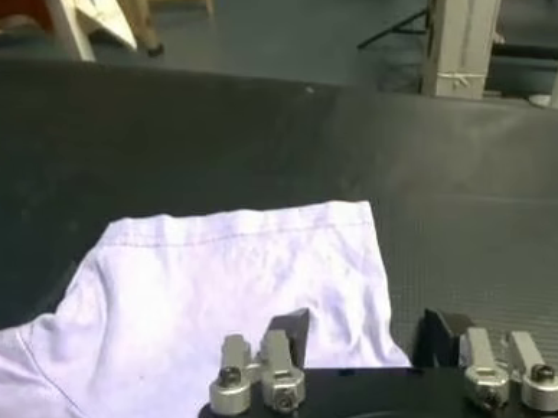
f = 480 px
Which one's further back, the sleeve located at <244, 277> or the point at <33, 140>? the point at <33, 140>
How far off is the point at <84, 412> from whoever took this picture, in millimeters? 212 mm
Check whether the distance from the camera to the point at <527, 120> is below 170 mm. nope
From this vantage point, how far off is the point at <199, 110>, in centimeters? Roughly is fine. 38 cm
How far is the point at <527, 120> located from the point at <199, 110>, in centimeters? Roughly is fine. 25 cm
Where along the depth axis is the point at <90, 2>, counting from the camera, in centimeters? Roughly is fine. 108 cm
